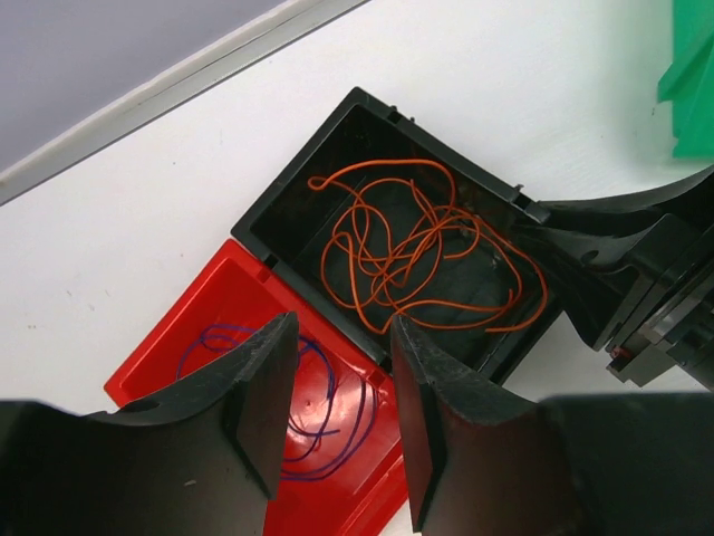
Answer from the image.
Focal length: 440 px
<question>If I'm looking through this camera, how far away is the black bin @ (292, 191) in inches?</question>
<answer>10.5</answer>
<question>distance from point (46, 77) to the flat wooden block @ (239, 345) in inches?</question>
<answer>not visible</answer>
<question>Is the distance from the camera to the red bin @ (213, 318) smaller than the distance from the camera to point (69, 375)?</question>
<answer>yes</answer>
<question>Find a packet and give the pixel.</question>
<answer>packet not found</answer>
